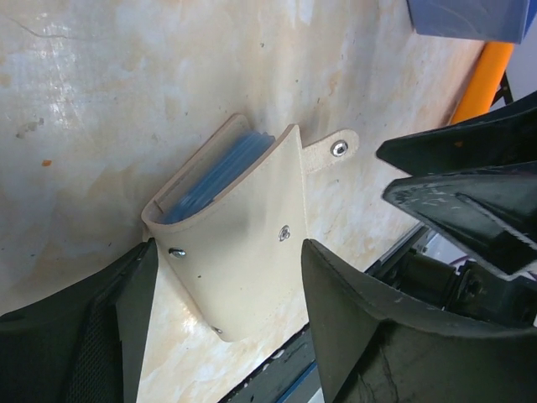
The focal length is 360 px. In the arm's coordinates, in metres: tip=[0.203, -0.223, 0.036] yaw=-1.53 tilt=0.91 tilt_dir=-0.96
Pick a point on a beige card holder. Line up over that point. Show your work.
Beige card holder: at (230, 248)
Going straight down, the gripper lands at: (219, 244)
Offset right in the picture ≈ 0.006 m
Offset up in the picture ≈ -0.004 m
Picture right, in the arm's axes = (cos(yaw), sin(yaw)) = (cos(-1.53), sin(-1.53)) = (0.041, -0.999)
Picture up, in the arm's axes = (-sin(yaw), cos(yaw)) = (0.999, 0.041)
Move = offset right × picture right + offset up × picture up = 0.006 × (0.041, -0.999) + (-0.004) × (0.999, 0.041) = (-0.004, -0.006) m
Goal = tip + move = (0.203, -0.223) + (-0.004, -0.006) = (0.199, -0.229) m
Length of the move = √((-0.004)² + (-0.006)²) = 0.007 m
Lined up before moving (within 0.02 m)? 0.007 < 0.02, so yes
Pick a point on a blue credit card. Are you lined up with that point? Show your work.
Blue credit card: at (252, 144)
Going straight down, the gripper lands at: (219, 244)
Offset right in the picture ≈ 0.033 m
Offset up in the picture ≈ 0.034 m
Picture right, in the arm's axes = (cos(yaw), sin(yaw)) = (cos(-1.53), sin(-1.53)) = (0.041, -0.999)
Picture up, in the arm's axes = (-sin(yaw), cos(yaw)) = (0.999, 0.041)
Move = offset right × picture right + offset up × picture up = 0.033 × (0.041, -0.999) + 0.034 × (0.999, 0.041) = (0.035, -0.032) m
Goal = tip + move = (0.203, -0.223) + (0.035, -0.032) = (0.238, -0.255) m
Length of the move = √(0.035² + (-0.032)²) = 0.047 m
Lined up (within 0.02 m)? 0.047 ≥ 0.02, so no
